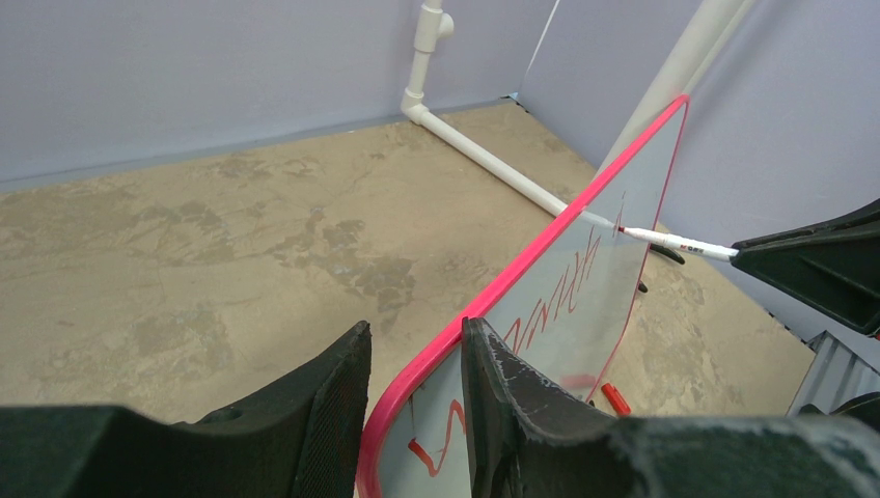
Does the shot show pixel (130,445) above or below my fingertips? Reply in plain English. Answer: Pixel (130,445) appears below the fingertips in the shot.
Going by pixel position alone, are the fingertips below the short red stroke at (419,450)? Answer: No.
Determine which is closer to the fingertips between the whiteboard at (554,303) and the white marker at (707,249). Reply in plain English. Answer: If you compare the whiteboard and the white marker at (707,249), the one nearest the gripper jaws is the whiteboard.
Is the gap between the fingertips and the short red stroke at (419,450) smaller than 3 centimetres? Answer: no
